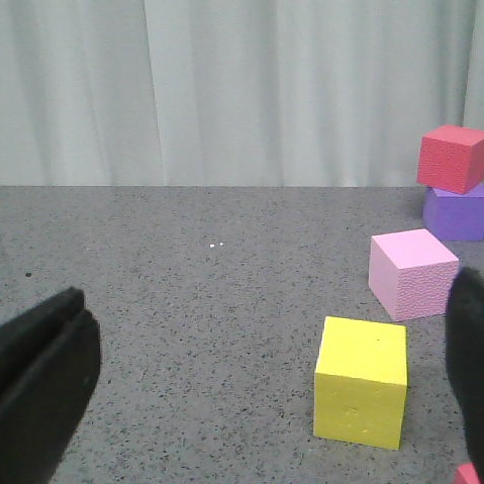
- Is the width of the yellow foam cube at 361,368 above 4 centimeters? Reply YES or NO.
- YES
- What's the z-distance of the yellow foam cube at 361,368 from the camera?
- Around 13 inches.
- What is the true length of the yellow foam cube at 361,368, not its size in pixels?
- 3 inches or so.
